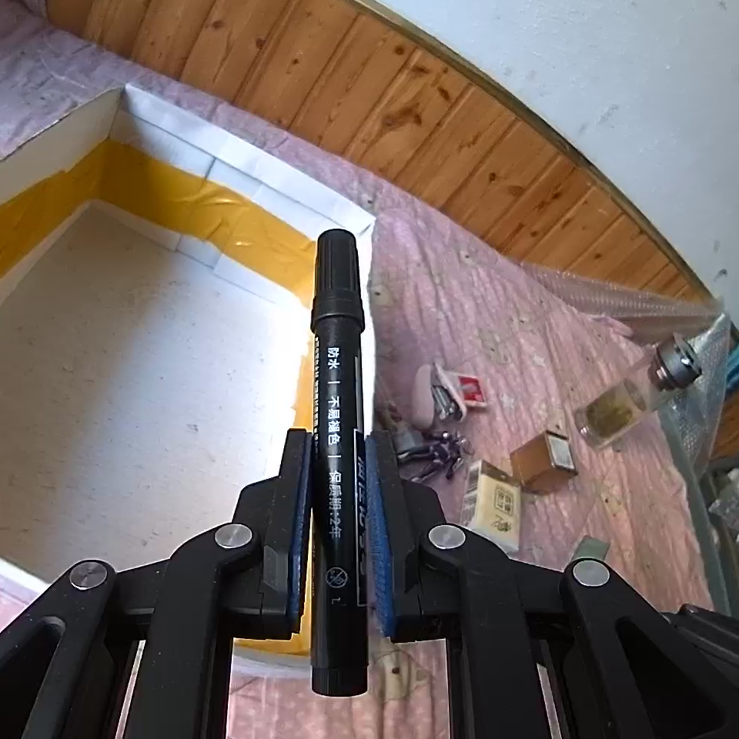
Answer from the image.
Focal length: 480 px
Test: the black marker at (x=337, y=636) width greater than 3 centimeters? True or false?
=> False
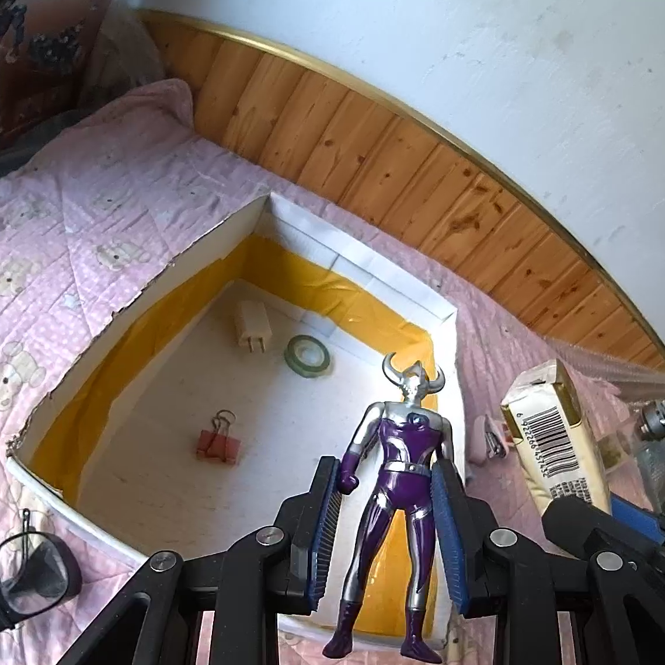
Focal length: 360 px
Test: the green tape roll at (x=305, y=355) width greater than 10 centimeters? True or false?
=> False
